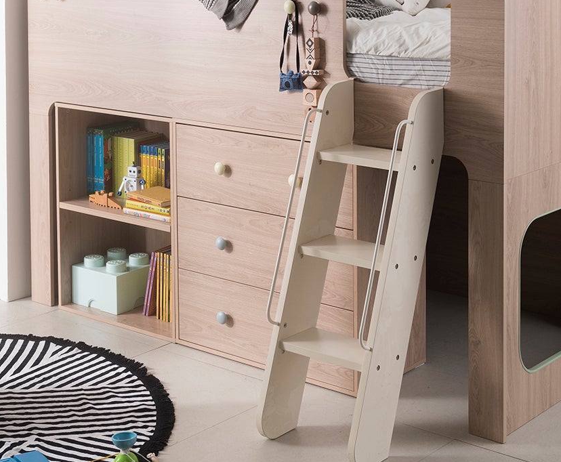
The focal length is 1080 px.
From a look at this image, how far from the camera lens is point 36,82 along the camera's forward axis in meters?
3.57

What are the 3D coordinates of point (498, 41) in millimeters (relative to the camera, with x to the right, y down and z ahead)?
(503, -436, 2462)

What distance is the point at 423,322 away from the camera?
3155mm

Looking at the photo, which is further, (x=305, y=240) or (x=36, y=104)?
(x=36, y=104)

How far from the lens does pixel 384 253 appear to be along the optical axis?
248 centimetres

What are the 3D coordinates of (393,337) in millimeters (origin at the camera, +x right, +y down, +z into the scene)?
(264, 247, 2540)

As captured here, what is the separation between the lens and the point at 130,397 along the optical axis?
2.92 meters

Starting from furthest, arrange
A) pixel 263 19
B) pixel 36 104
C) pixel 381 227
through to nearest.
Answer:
pixel 36 104 → pixel 263 19 → pixel 381 227

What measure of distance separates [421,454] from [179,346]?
991mm

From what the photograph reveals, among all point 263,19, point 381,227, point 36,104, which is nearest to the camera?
point 381,227

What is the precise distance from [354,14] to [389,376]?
1180mm

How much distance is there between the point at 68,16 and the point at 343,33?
1075 millimetres

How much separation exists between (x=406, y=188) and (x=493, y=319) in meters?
0.41

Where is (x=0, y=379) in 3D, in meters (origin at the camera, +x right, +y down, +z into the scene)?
(-0.77, 0.41, 3.05)

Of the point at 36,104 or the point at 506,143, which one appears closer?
the point at 506,143

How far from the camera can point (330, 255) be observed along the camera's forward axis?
2592 mm

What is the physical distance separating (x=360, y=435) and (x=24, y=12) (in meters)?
1.93

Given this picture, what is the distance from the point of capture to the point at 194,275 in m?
3.26

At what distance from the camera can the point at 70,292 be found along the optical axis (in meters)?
3.70

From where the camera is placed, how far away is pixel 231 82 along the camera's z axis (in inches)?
119

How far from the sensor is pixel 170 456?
8.43 ft

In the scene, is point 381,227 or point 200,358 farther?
point 200,358

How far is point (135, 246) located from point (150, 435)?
4.36 ft
